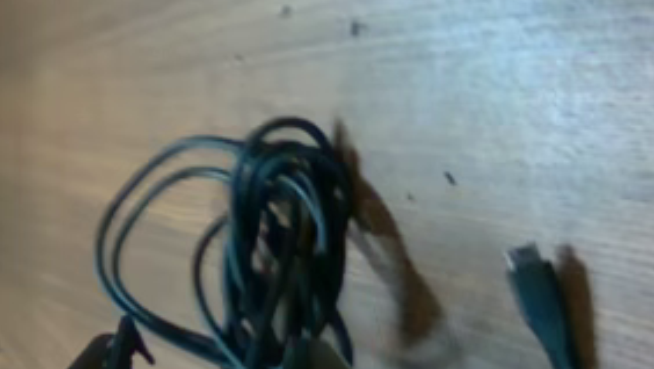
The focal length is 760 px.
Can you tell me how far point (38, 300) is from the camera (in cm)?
69.4

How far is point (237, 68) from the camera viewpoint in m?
0.416

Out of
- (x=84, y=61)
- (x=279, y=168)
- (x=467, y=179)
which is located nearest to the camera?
(x=467, y=179)

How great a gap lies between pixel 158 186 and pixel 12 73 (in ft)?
1.084

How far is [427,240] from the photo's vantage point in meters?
0.322

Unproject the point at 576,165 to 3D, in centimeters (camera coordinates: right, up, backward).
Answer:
(8.3, 0.7, -27.0)

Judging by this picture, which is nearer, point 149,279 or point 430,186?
point 430,186

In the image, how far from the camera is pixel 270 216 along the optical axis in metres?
0.368

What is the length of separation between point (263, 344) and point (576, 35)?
0.184 m

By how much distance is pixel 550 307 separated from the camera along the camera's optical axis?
0.276 m

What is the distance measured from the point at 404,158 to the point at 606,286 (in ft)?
0.312

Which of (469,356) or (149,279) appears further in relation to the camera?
(149,279)

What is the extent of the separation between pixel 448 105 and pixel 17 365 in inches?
24.23

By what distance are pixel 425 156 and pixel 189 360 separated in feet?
0.784

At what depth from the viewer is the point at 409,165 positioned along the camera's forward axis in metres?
0.326

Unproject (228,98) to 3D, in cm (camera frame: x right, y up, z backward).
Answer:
(-5.7, 4.9, -42.5)

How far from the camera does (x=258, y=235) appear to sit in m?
0.368

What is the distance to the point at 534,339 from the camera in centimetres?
28.9

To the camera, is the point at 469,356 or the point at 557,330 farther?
the point at 469,356

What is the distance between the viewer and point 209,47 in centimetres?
43.6

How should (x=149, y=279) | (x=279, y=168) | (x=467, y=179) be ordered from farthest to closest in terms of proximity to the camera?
(x=149, y=279)
(x=279, y=168)
(x=467, y=179)

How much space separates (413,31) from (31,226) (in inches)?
20.13

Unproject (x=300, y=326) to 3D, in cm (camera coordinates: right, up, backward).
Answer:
(-1.3, -6.3, -35.1)
